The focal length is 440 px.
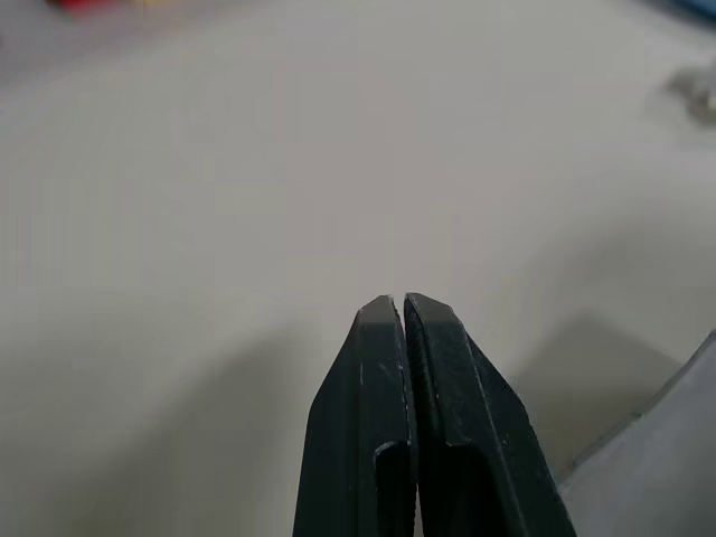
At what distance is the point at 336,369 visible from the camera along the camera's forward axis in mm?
73

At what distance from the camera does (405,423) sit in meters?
0.060

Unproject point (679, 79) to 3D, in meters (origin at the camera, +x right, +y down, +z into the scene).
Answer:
(0.198, -0.119, 0.268)

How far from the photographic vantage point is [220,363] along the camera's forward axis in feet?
0.431

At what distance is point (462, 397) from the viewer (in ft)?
0.207

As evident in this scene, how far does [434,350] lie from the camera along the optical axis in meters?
0.071

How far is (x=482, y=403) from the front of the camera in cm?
6.3

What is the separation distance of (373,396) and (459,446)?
1.4 cm

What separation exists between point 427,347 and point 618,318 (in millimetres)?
116

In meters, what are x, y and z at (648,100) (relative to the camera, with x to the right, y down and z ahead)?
(0.169, -0.100, 0.253)

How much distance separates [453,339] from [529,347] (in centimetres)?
8.5

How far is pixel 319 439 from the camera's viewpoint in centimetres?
6.2

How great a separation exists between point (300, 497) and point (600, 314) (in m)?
0.138

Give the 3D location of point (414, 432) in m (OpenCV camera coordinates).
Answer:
(0.008, 0.023, 0.063)

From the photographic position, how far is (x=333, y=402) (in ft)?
0.217

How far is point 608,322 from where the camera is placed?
15.4 centimetres
